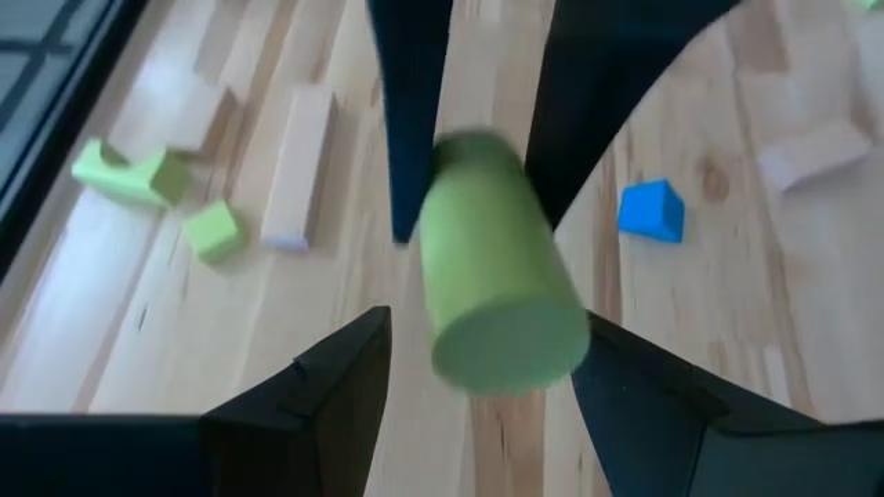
Q1. Measuring x from the photo's centre, increasing to the right, is the green block at 216,235's horizontal error negative or positive?
A1. Negative

Q2. The tan wood block at 290,216 would end up on which side, left or right, if the picture were turned through 360°?
A2. Left

Q3. Which side should I shove the tan wood block at 290,216 from, left or right, so it slides out of the frame across the closer side edge?
A3. Right

